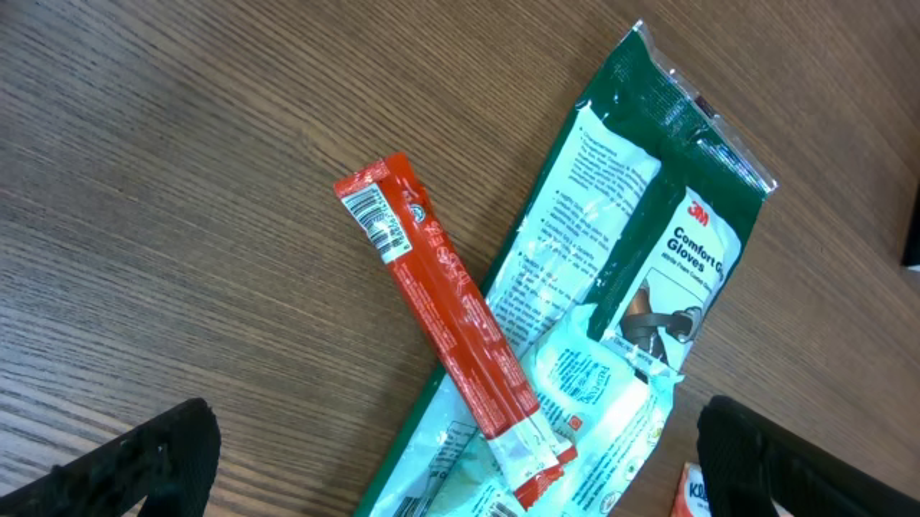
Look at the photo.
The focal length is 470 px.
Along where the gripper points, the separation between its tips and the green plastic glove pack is 0.134 metres.
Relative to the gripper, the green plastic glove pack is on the right.
